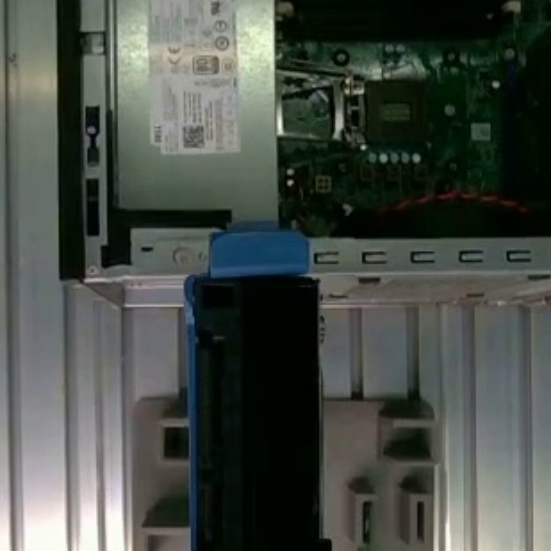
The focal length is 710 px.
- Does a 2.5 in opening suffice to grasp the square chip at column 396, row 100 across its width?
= yes
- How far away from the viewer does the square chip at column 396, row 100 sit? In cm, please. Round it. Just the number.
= 47
